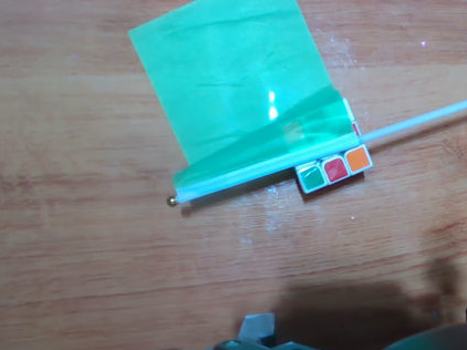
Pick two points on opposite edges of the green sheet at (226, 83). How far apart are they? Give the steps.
Real span ≈ 13.8 cm
Edge pixels: (162, 103), (319, 55)
Apparent span = √((319 − 162)² + (103 − 55)²) = 164 px
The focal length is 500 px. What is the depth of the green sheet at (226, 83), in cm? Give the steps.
Depth = focal length × real span ÷ apparent span = 500 × 13.8 ÷ 164 = 42.1 cm
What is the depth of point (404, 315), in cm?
42.8
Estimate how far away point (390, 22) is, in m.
0.42
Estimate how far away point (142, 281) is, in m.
0.42
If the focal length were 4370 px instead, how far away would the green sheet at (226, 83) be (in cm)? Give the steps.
Depth = focal length × real span ÷ apparent span = 4370 × 13.8 ÷ 164 = 367.7 cm
